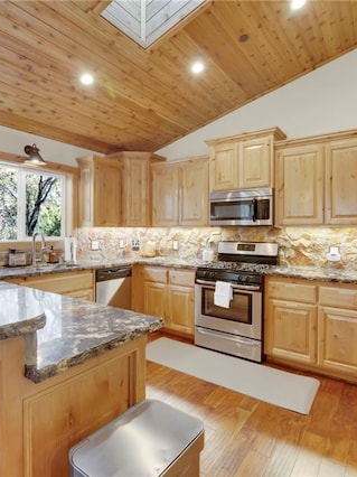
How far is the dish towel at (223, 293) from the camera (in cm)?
321.7
